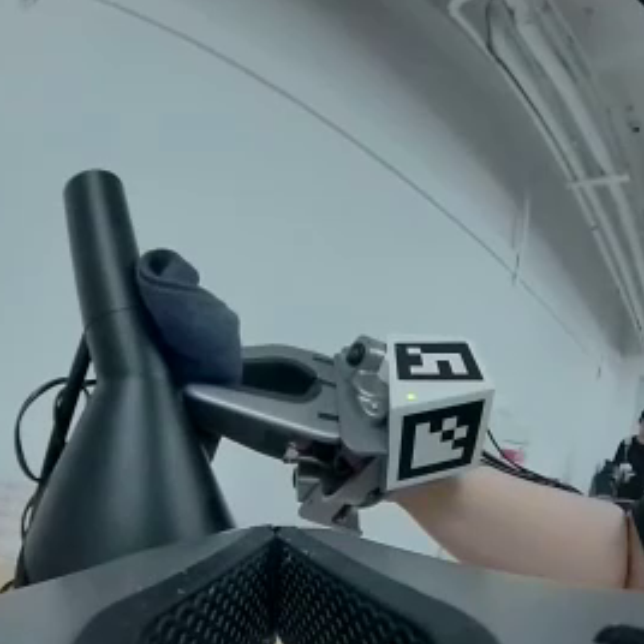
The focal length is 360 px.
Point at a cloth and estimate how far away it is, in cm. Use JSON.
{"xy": [195, 325], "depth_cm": 20.3}
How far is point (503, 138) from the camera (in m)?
1.981
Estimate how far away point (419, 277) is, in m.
1.539
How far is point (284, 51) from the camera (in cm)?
116.5
